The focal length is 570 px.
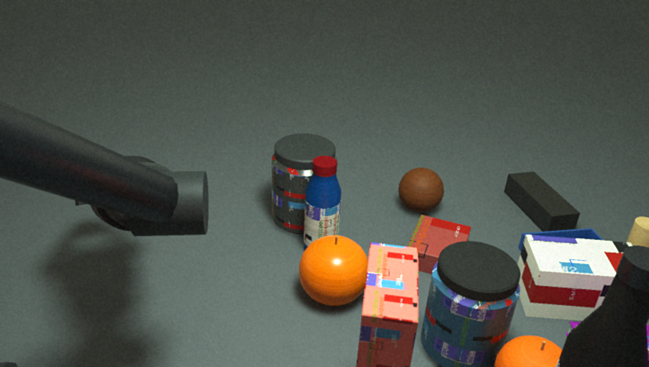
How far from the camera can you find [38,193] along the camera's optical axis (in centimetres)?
84.6

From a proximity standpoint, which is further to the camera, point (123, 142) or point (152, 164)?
point (123, 142)

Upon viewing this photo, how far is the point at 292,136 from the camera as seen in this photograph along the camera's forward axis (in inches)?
30.95

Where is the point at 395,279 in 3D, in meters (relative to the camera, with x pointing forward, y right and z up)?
(0.441, 0.055, -0.074)

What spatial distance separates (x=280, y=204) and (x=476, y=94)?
2.233 feet

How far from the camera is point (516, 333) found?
64.6 cm

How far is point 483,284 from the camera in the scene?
540mm

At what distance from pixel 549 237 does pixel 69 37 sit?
1.313m

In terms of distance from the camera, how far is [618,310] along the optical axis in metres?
0.407

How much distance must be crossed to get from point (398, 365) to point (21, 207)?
0.631 meters

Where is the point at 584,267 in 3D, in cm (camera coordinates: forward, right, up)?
(64.2, 29.3, -9.4)

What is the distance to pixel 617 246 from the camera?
0.679 m

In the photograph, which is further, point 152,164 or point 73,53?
point 73,53

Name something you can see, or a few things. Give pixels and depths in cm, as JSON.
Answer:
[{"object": "jar", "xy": [470, 304], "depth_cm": 54.2}, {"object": "bottle", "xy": [322, 201], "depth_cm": 69.8}, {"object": "block", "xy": [540, 202], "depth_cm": 82.6}, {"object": "ball", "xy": [421, 189], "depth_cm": 80.9}]

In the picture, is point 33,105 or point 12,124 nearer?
point 12,124

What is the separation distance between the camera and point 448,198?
88.9 centimetres

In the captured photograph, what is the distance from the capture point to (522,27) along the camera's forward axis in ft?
5.822

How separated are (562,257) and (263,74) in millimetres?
851
